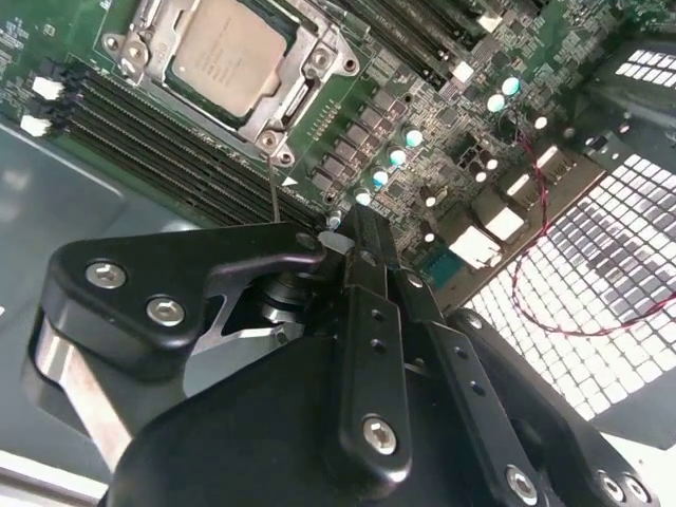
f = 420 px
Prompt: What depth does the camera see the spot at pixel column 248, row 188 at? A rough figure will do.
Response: 9 in

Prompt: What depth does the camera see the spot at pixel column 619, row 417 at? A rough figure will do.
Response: 5 in

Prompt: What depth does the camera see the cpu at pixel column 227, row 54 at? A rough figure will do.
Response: 7 in

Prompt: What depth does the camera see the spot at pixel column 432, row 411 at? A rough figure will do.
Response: 3 in

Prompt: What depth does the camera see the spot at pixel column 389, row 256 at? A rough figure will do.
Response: 5 in

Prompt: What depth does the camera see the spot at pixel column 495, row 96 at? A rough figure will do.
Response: 8 in

